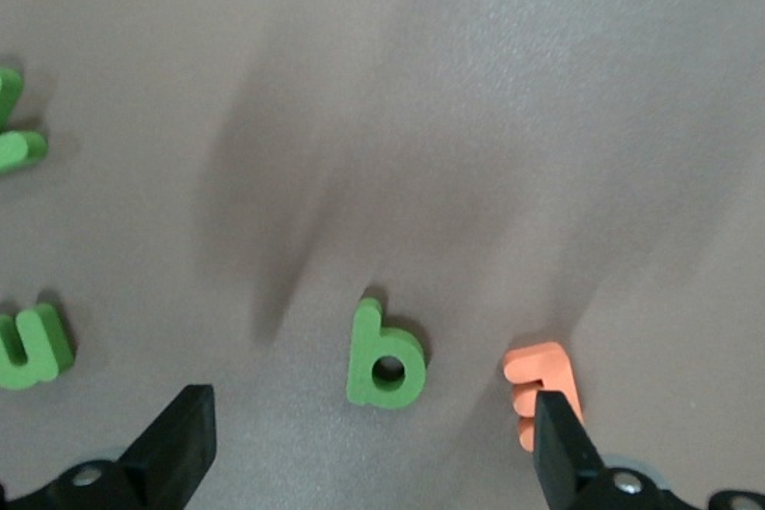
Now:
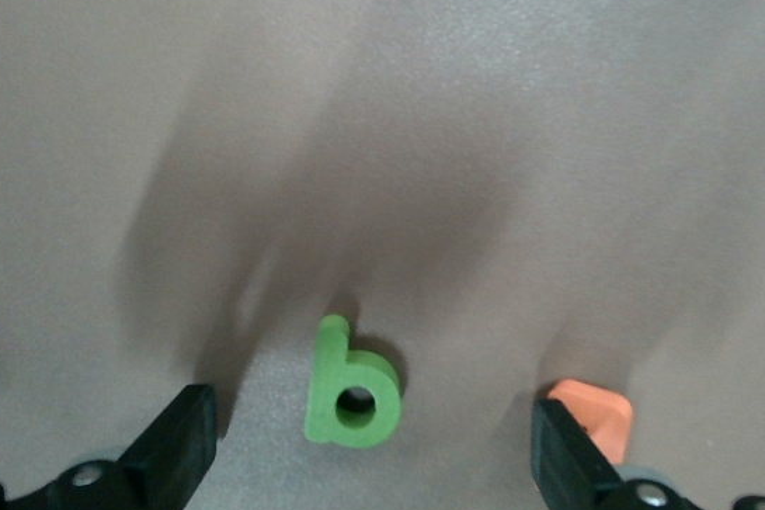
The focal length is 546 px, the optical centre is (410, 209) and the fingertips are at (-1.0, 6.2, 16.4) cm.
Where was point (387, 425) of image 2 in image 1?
[414, 390]
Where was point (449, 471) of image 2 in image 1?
[462, 434]
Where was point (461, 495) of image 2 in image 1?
[471, 456]
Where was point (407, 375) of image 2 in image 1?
[430, 348]
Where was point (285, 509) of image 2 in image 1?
[331, 466]
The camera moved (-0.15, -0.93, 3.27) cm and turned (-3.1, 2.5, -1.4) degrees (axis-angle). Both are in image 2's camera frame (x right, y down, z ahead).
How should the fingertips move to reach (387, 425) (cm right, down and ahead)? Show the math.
Same point in image 1: (414, 390)
Lens distortion: small
Corrected for the turn = (414, 390) rotated by (3.1, -2.5, 1.4) degrees = (386, 358)
Parallax in y = 358 - 425 = -67 px
Pixels from centre = 358 - 209 = 149 px
Depth = (focal length * move down - pixels from centre * move ahead) / parallax = (546 * (-0.93) - 149 * 3.27) / (-67) = (-507.78 - 487.23) / (-67) = -995.01 / (-67) = 14.9 cm
Right of the camera = (x - centre x) * depth / focal length = (387 - 410) * 14.9 / 546 = -0.6 cm
Down from the camera = (y - centre y) * depth / focal length = (425 - 209) * 14.9 / 546 = 5.9 cm
From the fingertips = (right, down, depth) - fingertips = (-0.6, 5.9, 14.9) - (-1.0, 6.2, 16.4) = (0.4, -0.3, -1.5) cm
Would the fingertips close on that exact spot? yes
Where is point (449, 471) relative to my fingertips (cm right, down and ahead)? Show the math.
Same point in image 1: (462, 434)
Lens distortion: small
Corrected for the turn = (462, 434) rotated by (3.1, -2.5, 1.4) degrees = (432, 400)
Parallax in y = 400 - 471 = -71 px
Pixels from centre = 400 - 209 = 191 px
Depth = (focal length * move down - pixels from centre * move ahead) / parallax = (546 * (-0.93) - 191 * 3.27) / (-71) = (-507.78 - 624.57) / (-71) = -1132.35 / (-71) = 15.9 cm
Right of the camera = (x - centre x) * depth / focal length = (449 - 410) * 15.9 / 546 = 1.1 cm
Down from the camera = (y - centre y) * depth / focal length = (471 - 209) * 15.9 / 546 = 7.6 cm
From the fingertips = (right, down, depth) - fingertips = (1.1, 7.6, 15.9) - (-1.0, 6.2, 16.4) = (2.1, 1.4, -0.5) cm
Would the fingertips close on that exact spot? maybe
